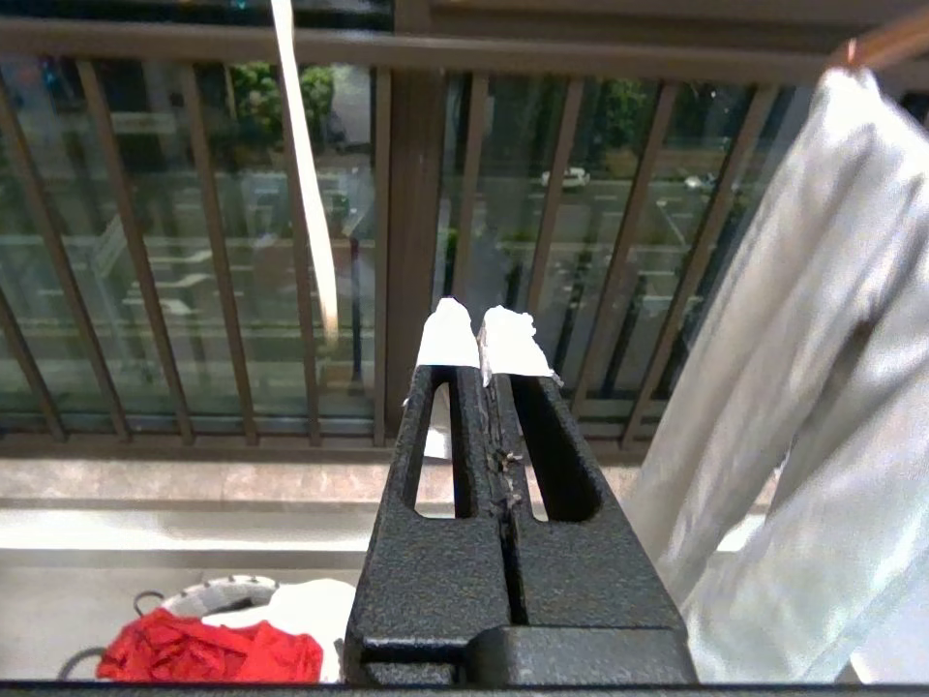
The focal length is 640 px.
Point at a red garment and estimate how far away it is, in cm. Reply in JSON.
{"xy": [168, 650], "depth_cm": 91.8}
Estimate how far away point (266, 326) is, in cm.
111.9
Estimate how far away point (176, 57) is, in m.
0.759
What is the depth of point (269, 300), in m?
1.078
